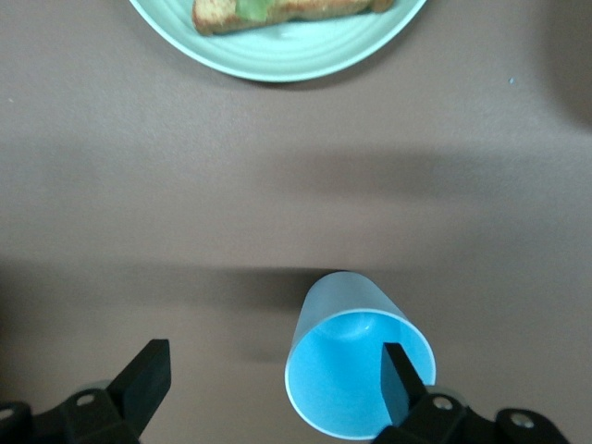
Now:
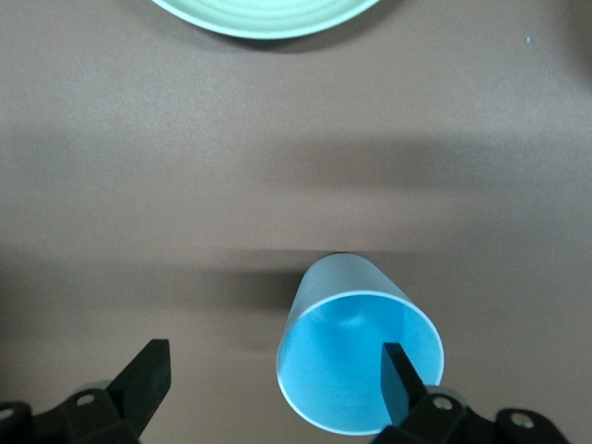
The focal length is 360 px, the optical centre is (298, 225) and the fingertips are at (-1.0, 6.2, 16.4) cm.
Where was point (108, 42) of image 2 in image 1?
[133, 79]
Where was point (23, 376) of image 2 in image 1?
[27, 375]
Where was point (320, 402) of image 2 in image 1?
[325, 410]
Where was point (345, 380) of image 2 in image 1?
[348, 390]
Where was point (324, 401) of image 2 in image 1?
[328, 409]
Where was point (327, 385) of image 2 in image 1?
[331, 394]
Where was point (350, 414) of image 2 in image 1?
[352, 421]
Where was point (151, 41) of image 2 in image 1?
[172, 79]
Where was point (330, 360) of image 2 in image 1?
[334, 371]
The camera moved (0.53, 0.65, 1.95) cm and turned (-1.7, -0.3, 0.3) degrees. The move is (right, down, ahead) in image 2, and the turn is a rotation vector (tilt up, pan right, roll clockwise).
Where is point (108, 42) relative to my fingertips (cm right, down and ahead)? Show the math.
Match in image 1: (133, 79)
Lens distortion: small
Corrected for the turn = (133, 79) rotated by (1.7, 0.3, -0.3) degrees = (132, 68)
Shift in y = 68 - 42 = 26 px
Pixels from centre = 68 - 225 = -157 px
Depth = (focal length * move down - pixels from centre * move ahead) / shift = (360 * 0.65 - (-157) * 1.95) / 26 = (234 - (-306.15)) / 26 = 540.15 / 26 = 20.8 cm
Right of the camera: about -11.1 cm
Down from the camera: about -10.8 cm
Offset = (right, down, depth) - fingertips = (-11.1, -10.8, 20.8) - (-1.0, 6.2, 16.4) = (-10.1, -17.0, 4.4) cm
Between the fingers? no
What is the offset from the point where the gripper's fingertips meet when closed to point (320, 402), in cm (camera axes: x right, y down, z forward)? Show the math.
Match in image 1: (325, 410)
Lens distortion: small
Corrected for the turn = (325, 410) rotated by (1.7, 0.3, -0.3) degrees = (327, 397)
Shift in x = 327 - 320 = 7 px, too small to triangulate
Estimated depth: about 18.5 cm
Right of the camera = (x - centre x) * depth / focal length = (320 - 298) * 18.5 / 360 = 1.1 cm
Down from the camera = (y - centre y) * depth / focal length = (402 - 225) * 18.5 / 360 = 9.1 cm
Offset = (right, down, depth) - fingertips = (1.1, 9.1, 18.5) - (-1.0, 6.2, 16.4) = (2.1, 2.9, 2.1) cm
Between the fingers? no
